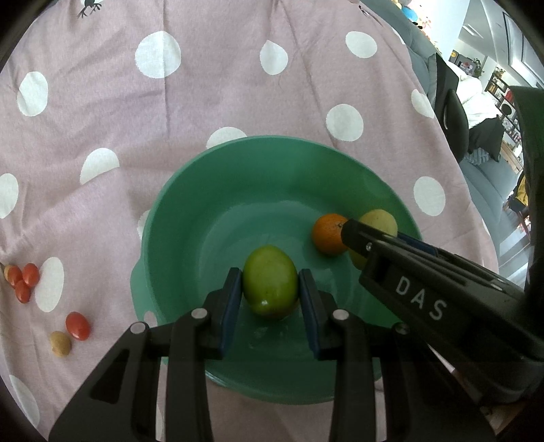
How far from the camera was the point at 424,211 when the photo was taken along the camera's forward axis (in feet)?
0.898

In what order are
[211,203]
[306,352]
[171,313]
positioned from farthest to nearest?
[211,203]
[306,352]
[171,313]

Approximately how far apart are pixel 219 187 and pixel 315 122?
0.729ft

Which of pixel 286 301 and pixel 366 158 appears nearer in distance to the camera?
pixel 286 301

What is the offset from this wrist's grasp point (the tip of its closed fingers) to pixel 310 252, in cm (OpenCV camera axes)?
(3.8, -0.5, 7.3)

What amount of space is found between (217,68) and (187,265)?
0.276 meters

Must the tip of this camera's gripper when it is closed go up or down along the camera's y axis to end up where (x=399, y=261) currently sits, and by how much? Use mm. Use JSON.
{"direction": "up", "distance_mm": 23}

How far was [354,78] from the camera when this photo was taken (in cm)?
28.2

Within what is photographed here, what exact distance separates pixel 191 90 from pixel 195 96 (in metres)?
0.012

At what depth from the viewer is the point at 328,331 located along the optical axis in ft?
0.234

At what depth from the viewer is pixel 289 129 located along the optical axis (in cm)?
31.2

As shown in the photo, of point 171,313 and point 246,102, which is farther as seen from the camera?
point 246,102

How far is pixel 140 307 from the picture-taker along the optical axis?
86mm

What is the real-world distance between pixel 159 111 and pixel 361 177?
0.892ft

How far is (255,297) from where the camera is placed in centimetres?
10.6

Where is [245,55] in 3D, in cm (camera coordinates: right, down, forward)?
(-4.1, -26.1, 24.8)

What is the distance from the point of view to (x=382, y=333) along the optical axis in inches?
2.66

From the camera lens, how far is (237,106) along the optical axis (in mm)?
293

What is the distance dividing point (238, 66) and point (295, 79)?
10.2cm

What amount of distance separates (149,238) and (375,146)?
1.094 feet

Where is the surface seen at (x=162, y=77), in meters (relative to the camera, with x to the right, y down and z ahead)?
(-0.146, -0.193, 0.199)

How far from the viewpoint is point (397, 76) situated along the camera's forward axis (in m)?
0.273

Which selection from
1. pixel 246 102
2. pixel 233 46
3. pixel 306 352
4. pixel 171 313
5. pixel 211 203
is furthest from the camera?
pixel 246 102

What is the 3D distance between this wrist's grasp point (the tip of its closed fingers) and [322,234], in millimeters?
77

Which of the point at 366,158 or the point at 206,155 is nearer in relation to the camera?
the point at 206,155

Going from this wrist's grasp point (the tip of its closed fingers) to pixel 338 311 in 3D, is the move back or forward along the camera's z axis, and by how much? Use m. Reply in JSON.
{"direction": "back", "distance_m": 0.052}

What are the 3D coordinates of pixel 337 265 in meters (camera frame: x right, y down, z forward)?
(0.065, 0.043, 0.197)
